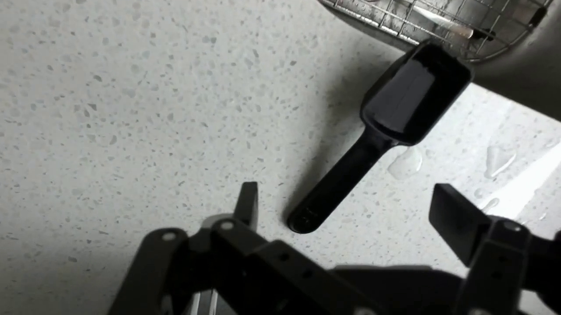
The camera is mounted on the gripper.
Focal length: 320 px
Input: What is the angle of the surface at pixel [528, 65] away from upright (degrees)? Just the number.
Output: 6
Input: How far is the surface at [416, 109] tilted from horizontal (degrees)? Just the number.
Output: 4
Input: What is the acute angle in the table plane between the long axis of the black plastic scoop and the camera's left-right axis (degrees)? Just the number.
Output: 53
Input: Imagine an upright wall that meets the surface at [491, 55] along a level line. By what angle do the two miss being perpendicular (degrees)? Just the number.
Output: 7
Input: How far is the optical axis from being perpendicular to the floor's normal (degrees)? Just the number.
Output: 63
